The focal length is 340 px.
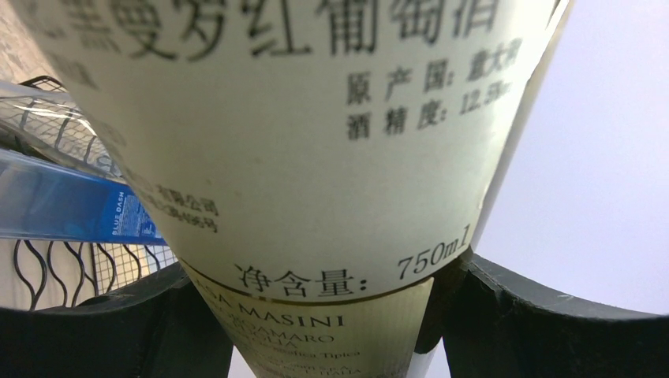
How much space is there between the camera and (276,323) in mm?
77

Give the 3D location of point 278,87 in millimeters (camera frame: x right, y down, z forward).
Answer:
(-7, -13, 41)

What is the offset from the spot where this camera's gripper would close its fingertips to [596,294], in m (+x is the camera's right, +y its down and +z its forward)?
(0.328, 0.103, 0.283)

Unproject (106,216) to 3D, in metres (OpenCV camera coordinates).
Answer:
(-0.219, 0.021, 0.317)

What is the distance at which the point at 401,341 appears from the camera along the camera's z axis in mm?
92

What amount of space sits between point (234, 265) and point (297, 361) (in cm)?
4.0

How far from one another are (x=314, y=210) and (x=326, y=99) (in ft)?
0.058

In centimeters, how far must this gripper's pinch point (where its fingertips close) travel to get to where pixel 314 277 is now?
8.5

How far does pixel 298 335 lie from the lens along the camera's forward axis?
0.080 m

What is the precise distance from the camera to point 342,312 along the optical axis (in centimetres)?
7.3

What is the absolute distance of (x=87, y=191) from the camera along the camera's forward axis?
0.983 feet

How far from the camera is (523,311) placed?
8.0cm

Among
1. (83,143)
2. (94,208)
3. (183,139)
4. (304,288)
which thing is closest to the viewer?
(183,139)

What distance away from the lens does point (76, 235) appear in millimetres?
289

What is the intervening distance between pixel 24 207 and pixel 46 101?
0.109m

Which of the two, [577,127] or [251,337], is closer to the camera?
[251,337]

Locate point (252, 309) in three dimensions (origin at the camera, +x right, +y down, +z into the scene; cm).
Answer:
(-1.9, 2.5, 7.5)

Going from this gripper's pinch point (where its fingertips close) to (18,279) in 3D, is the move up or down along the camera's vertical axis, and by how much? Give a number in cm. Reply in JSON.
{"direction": "down", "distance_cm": 7.1}

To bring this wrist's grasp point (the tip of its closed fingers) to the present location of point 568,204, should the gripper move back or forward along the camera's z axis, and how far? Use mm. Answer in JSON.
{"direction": "forward", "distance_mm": 294}

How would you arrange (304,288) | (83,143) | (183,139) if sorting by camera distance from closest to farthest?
(183,139) → (304,288) → (83,143)

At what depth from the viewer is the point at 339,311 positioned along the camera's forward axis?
73mm

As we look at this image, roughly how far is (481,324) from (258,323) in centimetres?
6.4

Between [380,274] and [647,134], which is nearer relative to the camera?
[380,274]

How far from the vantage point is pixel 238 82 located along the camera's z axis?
40mm

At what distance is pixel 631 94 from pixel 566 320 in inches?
20.15

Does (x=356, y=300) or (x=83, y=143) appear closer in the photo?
(x=356, y=300)
